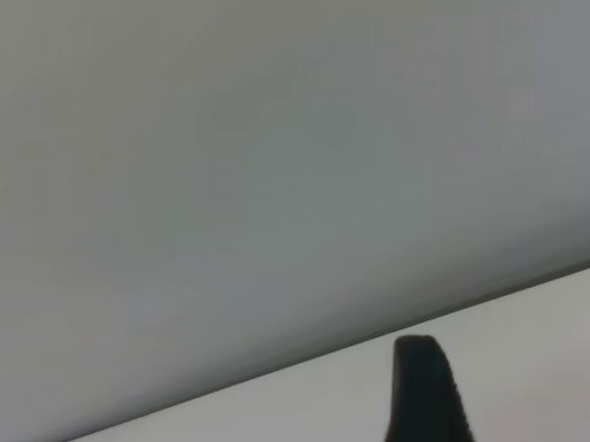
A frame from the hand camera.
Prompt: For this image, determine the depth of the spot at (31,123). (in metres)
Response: 0.478 metres.

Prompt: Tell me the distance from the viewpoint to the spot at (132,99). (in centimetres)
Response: 47.5 centimetres.

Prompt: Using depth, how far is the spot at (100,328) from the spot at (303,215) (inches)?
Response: 8.7 inches.

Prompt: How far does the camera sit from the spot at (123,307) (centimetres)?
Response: 62.8 centimetres.

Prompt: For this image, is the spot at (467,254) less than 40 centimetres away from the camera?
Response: No.

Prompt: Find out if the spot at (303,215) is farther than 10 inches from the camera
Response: Yes.

